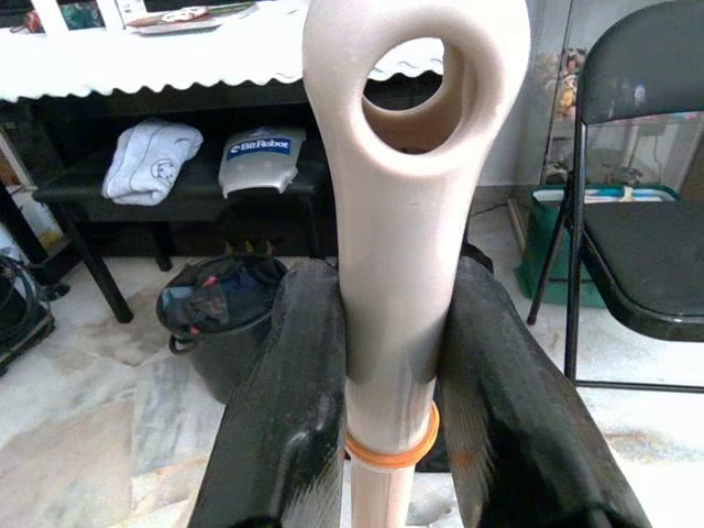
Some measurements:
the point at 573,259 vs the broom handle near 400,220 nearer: the broom handle near 400,220
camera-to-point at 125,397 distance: 107.0cm
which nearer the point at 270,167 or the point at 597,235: the point at 597,235
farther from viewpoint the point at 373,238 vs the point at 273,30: the point at 273,30
